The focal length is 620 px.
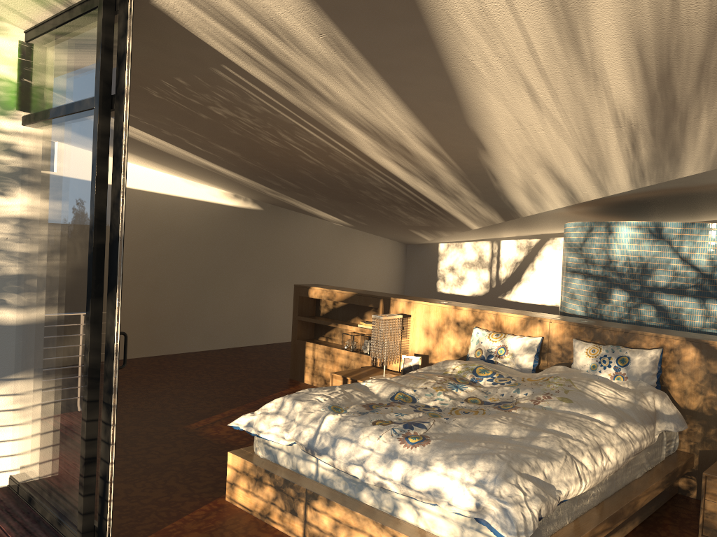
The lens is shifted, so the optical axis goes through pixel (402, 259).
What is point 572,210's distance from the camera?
584 centimetres

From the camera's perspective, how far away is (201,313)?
7532mm

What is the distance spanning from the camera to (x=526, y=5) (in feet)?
7.50

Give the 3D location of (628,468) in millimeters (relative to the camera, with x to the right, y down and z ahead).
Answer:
(1169, 1084, 3196)

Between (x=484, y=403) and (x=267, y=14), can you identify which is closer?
(x=267, y=14)

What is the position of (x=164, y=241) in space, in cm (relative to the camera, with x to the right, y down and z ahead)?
(-273, -20, 713)

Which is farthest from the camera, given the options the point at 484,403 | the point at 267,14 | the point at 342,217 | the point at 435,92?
the point at 342,217

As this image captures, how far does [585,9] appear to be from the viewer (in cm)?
225

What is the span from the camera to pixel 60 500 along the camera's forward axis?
2929mm

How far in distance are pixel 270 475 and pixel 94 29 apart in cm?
226

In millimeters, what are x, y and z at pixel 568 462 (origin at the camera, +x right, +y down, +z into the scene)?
(725, 888, 2699)

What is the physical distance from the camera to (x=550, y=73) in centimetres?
283

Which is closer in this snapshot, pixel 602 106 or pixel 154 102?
pixel 602 106

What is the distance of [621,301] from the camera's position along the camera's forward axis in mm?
4934

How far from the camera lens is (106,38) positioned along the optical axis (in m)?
2.70

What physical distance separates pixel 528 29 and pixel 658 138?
4.57 ft

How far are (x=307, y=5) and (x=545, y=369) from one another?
2.79 meters

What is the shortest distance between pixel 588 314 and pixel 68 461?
394 cm

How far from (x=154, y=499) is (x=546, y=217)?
15.0 feet

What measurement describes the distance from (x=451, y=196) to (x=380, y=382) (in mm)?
2595

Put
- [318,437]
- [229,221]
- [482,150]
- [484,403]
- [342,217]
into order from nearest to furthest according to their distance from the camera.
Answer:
[318,437] < [484,403] < [482,150] < [229,221] < [342,217]

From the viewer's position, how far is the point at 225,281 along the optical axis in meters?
7.76
